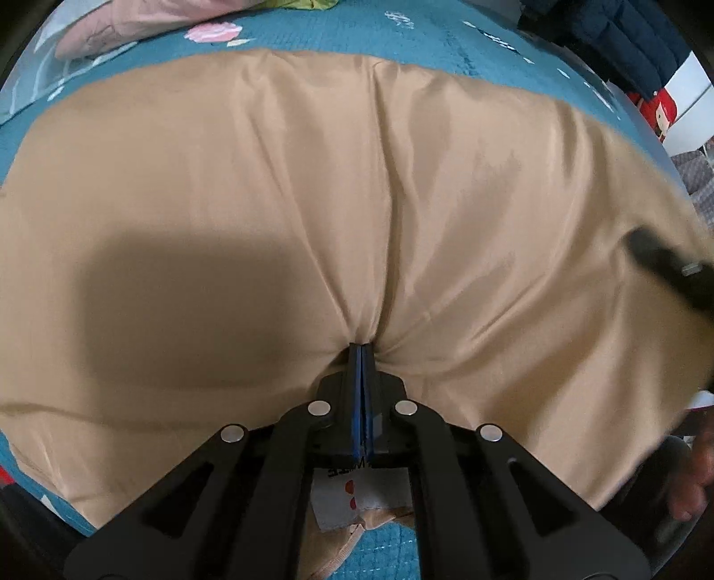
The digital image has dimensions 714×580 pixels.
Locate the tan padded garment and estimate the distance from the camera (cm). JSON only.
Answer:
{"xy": [312, 188], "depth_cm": 11.9}

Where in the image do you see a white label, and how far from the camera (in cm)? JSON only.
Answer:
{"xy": [357, 499], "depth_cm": 7.9}

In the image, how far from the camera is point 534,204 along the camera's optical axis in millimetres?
131

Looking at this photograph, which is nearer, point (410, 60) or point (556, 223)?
point (556, 223)

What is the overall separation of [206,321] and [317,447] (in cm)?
7.3

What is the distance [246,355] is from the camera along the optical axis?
0.10 metres

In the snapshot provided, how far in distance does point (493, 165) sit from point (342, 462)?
0.15 m

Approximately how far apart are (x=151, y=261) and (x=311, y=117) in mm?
108

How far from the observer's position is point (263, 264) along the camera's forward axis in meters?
0.11

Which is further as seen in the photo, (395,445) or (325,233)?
(325,233)

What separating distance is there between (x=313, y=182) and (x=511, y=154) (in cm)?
11.5

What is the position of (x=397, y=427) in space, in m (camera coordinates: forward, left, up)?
(0.072, -0.012, -0.041)

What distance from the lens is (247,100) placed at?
12.1 cm

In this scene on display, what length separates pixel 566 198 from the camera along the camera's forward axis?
0.13 meters

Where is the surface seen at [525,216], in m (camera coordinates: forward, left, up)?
(0.130, -0.095, 0.040)

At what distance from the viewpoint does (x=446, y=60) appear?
229 millimetres

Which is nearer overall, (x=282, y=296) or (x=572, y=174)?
(x=282, y=296)

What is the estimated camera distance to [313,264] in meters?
0.12

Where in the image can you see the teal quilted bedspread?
(338, 40)

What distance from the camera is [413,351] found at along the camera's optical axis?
118 millimetres
